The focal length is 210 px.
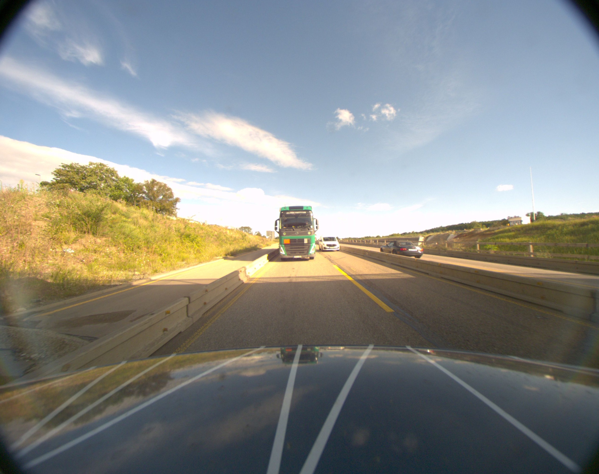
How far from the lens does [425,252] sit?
11.5 meters

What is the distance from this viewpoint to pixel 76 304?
5703mm

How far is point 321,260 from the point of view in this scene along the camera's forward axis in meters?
14.5

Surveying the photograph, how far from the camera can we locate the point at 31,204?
1203cm

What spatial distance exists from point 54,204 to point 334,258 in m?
18.0

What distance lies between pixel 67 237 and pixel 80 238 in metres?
1.25

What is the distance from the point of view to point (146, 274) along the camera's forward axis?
30.4 ft

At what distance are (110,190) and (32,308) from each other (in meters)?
66.2

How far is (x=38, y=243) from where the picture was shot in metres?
10.1

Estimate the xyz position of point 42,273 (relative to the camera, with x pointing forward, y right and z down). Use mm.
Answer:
(6977, -8568, 1135)

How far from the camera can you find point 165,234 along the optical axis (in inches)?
704

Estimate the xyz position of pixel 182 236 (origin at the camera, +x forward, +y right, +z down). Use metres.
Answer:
(20.89, -11.72, -0.26)

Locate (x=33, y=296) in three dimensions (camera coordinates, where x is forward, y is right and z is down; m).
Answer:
(5.22, -6.64, 1.40)

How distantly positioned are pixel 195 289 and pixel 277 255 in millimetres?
12593

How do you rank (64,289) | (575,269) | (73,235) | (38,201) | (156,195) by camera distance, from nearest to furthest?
(64,289)
(575,269)
(73,235)
(38,201)
(156,195)

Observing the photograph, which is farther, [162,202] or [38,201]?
[162,202]

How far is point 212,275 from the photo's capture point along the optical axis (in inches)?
392

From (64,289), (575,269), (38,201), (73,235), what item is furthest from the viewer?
(38,201)

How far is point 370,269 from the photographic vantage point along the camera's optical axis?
10282mm

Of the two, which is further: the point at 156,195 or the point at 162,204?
the point at 162,204

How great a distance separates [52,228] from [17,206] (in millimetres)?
2776

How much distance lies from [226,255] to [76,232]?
32.2 feet

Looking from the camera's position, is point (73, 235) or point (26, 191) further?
point (26, 191)
